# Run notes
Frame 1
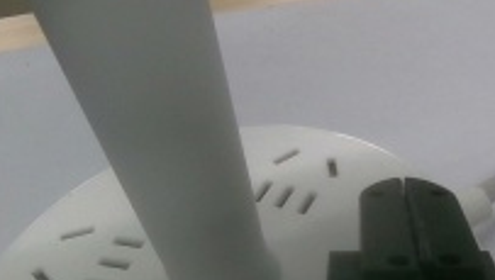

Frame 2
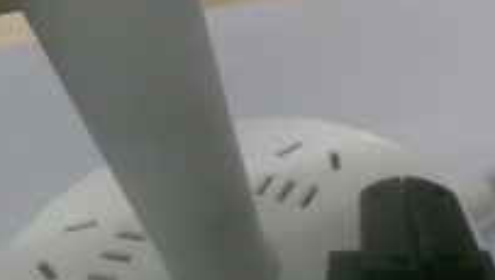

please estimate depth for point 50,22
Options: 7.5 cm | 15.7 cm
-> 7.5 cm
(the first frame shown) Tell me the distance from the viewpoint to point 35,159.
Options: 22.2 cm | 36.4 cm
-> 22.2 cm
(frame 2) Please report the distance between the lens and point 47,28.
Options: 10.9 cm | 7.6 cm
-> 7.6 cm
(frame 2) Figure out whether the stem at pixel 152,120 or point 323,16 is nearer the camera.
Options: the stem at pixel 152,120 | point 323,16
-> the stem at pixel 152,120
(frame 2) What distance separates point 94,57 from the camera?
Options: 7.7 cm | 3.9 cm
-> 7.7 cm
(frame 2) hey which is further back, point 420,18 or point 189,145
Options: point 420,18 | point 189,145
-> point 420,18
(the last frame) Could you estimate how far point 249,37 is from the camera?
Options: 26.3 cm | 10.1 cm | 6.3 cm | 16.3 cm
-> 26.3 cm
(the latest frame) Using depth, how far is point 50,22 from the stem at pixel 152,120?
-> 1.8 cm.
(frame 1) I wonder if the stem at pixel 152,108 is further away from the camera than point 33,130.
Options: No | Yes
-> No
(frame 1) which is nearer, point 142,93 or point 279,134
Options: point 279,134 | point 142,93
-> point 142,93
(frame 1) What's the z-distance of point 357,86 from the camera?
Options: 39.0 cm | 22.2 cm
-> 22.2 cm
